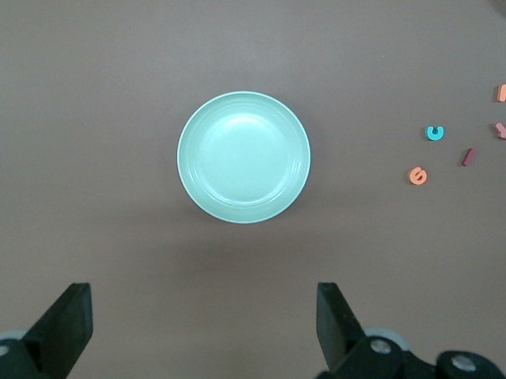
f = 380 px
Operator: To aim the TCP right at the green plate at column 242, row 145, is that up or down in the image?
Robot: up
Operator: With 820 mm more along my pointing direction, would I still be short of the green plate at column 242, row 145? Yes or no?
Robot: No.
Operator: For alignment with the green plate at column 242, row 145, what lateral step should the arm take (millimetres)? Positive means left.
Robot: -30
